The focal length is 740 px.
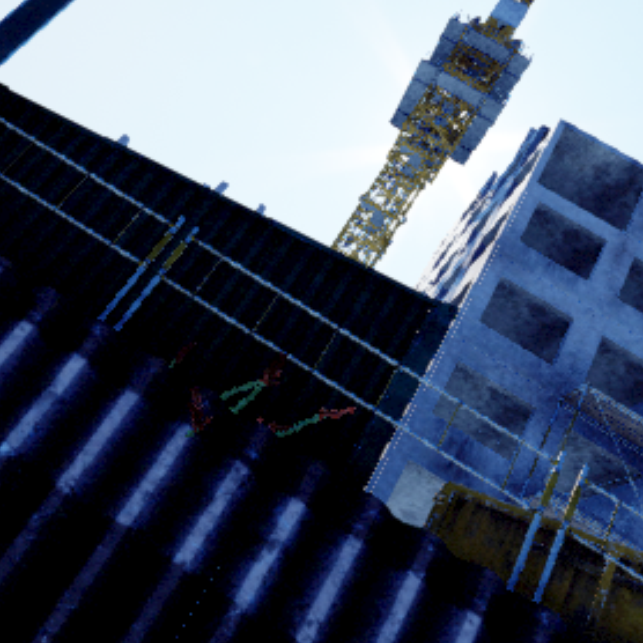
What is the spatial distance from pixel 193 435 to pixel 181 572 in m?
0.98

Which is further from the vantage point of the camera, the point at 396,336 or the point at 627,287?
the point at 627,287

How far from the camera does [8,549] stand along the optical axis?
191 inches

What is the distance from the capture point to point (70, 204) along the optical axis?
312 inches

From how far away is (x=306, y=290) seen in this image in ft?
25.6

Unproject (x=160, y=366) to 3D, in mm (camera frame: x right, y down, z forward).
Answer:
(-1291, 356, 5723)

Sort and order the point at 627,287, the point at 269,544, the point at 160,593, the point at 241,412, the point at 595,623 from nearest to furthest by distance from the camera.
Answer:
the point at 160,593 → the point at 269,544 → the point at 241,412 → the point at 595,623 → the point at 627,287

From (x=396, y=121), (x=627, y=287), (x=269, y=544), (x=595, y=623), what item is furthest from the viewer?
(x=396, y=121)

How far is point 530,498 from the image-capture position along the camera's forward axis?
22.7m

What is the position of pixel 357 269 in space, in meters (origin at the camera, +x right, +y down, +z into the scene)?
(0.34, -0.56, 8.01)

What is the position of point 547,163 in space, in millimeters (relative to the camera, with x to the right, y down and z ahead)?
(9522, -6871, 33567)

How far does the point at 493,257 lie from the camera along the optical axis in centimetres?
2761

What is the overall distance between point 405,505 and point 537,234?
40.3 ft

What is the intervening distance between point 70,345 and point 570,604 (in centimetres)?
563

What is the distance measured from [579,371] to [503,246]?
5.15 metres

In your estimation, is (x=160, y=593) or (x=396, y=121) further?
(x=396, y=121)

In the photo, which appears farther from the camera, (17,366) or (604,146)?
(604,146)

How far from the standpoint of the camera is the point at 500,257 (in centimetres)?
2769

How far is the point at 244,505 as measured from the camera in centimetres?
555

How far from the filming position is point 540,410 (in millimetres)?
25318

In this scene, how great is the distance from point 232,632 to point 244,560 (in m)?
0.50

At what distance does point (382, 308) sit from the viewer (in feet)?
25.6

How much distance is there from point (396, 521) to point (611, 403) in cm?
1995
